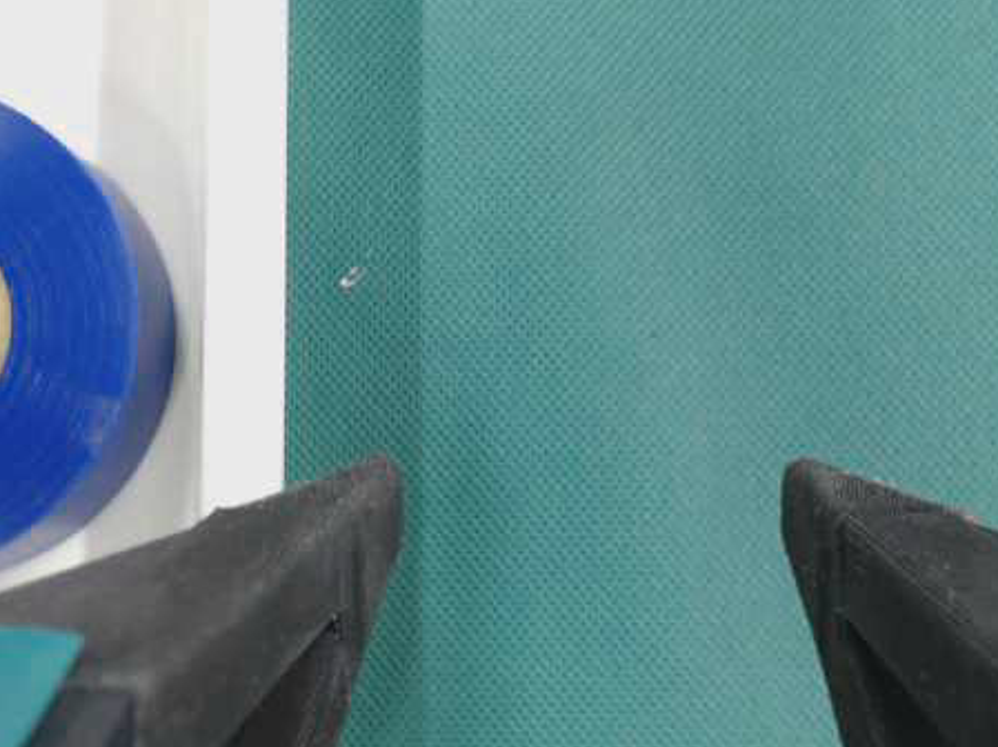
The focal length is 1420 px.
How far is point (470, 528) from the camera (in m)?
0.223
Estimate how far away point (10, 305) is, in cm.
21.0
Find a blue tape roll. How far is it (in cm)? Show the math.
Position in the image: (34, 461)
Edge pixels: (13, 110), (13, 559)
Size in the image = 559 - 110 = 449 px
Actual size ≈ 6.8 cm
Depth = focal length · actual size / size in the image = 1420 · 6.8 / 449 = 21.5 cm
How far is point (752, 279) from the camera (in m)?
0.225
